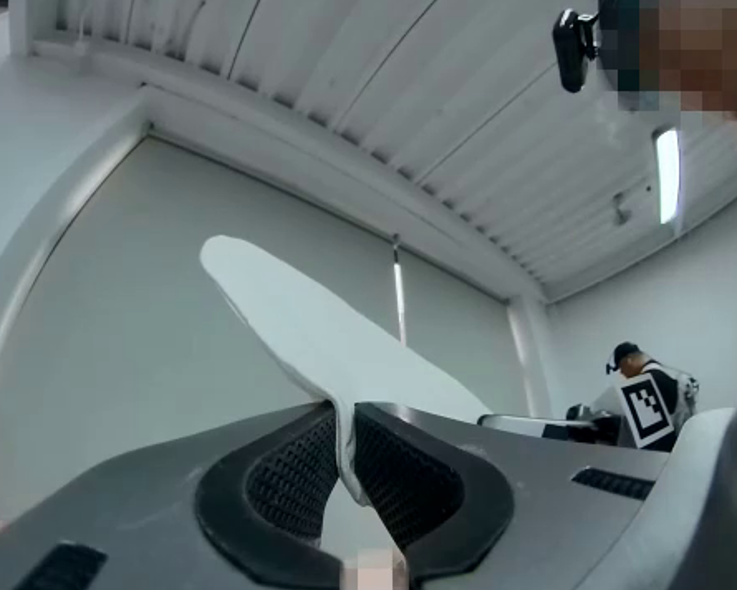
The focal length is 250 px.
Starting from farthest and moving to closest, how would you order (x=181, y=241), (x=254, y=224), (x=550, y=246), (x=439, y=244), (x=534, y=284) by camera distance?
(x=534, y=284) > (x=550, y=246) > (x=439, y=244) > (x=254, y=224) > (x=181, y=241)

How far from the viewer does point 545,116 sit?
1.18m

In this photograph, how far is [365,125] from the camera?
1.27 metres

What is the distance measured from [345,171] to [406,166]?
1.536 ft

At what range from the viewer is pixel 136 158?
2.538 feet

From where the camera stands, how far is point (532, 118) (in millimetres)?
1200

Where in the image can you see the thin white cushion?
(300, 328)

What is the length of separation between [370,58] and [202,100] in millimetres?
861

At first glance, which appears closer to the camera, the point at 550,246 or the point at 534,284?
the point at 550,246

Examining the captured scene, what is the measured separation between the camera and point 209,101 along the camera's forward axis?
0.87 m

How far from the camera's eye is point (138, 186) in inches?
29.71

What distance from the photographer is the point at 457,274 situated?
2055mm

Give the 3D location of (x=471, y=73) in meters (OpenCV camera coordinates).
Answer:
(0.581, -1.148, 1.013)

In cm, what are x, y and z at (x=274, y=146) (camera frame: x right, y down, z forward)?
(-47.8, -77.4, 111.1)

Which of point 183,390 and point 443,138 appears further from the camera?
point 443,138

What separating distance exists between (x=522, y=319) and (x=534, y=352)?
1.116 ft

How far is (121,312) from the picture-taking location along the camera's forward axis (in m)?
0.61

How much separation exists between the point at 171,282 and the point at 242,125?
0.85m
